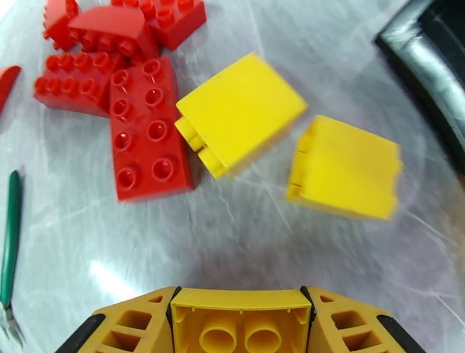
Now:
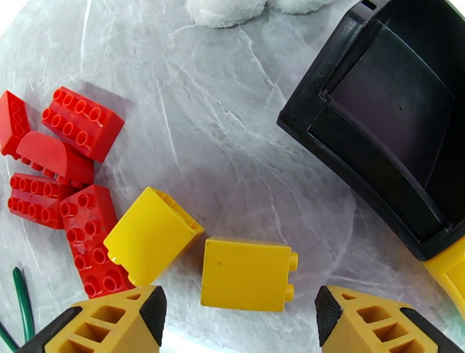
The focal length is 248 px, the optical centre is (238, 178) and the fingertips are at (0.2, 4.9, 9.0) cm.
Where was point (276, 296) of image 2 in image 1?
[383, 199]
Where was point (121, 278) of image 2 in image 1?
[181, 166]
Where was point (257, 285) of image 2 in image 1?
[366, 179]
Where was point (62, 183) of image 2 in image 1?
[125, 52]
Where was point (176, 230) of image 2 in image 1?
[283, 99]
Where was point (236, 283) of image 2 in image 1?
[347, 172]
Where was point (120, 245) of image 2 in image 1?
[204, 108]
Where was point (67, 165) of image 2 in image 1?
[142, 28]
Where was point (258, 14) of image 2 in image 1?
out of view
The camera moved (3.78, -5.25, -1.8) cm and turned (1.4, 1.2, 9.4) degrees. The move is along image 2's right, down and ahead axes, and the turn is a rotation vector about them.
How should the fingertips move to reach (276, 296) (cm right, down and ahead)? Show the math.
Same point in image 1: (383, 199)
Lens distortion: too large to triangulate
Estimated depth ≈ 10.0 cm
Right of the camera ≈ 1.7 cm
Down from the camera ≈ 5.3 cm
From the fingertips = (right, down, depth) - fingertips = (1.7, 5.3, 10.0) - (0.2, 4.9, 9.0) = (1.5, 0.4, 1.0) cm
Between the fingers? maybe
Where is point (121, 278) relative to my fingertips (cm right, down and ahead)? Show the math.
Same point in image 1: (181, 166)
Lens distortion: too large to triangulate
Estimated depth ≈ 11.2 cm
Right of the camera ≈ -6.2 cm
Down from the camera ≈ 5.4 cm
From the fingertips = (right, down, depth) - fingertips = (-6.2, 5.4, 11.2) - (0.2, 4.9, 9.0) = (-6.4, 0.5, 2.2) cm
Between the fingers? no
